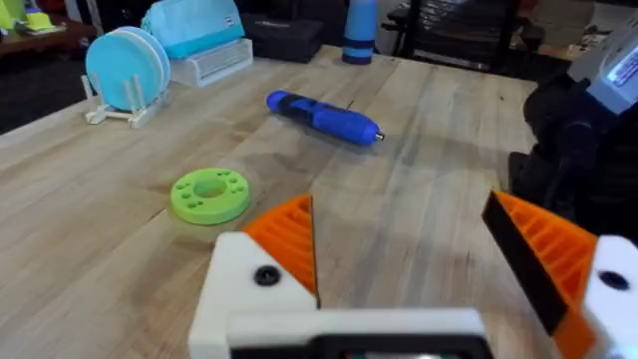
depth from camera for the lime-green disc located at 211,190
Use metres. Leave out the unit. 0.443
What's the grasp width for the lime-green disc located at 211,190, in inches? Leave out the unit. 3.4
